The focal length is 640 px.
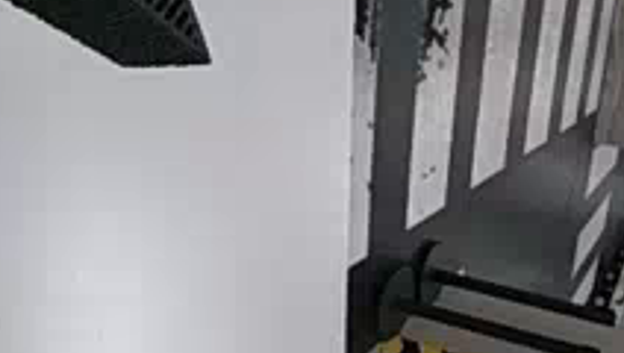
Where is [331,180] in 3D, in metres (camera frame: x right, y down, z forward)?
(0.022, 0.005, 0.662)

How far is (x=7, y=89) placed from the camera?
38.3 cm

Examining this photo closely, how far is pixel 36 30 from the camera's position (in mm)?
390

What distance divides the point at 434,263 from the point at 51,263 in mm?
2690

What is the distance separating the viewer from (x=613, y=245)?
9.731m

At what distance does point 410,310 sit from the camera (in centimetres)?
258.2

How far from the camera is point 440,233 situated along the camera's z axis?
301.8 cm

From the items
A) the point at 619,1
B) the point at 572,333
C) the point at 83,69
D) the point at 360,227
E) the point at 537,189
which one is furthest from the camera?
the point at 619,1

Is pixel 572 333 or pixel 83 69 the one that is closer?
pixel 83 69

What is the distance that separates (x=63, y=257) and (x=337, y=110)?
305mm

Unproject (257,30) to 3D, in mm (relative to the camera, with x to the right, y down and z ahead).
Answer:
(-40, -114, 534)

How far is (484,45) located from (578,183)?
343.9 centimetres

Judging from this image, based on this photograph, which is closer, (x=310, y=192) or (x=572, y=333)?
(x=310, y=192)

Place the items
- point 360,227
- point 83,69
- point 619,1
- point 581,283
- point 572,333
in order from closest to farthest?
point 83,69 → point 360,227 → point 572,333 → point 619,1 → point 581,283

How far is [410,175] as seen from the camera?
8.581 feet

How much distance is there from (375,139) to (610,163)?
6187 millimetres

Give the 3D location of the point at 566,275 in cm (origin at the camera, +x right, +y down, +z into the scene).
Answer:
(273.4, 105.4, 648.1)

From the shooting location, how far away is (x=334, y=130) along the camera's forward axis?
648 millimetres

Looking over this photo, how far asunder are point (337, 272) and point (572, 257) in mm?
6458

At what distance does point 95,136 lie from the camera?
0.431 m

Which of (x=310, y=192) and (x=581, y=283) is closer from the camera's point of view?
(x=310, y=192)

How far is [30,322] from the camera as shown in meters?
0.415

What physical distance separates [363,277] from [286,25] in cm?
195.3
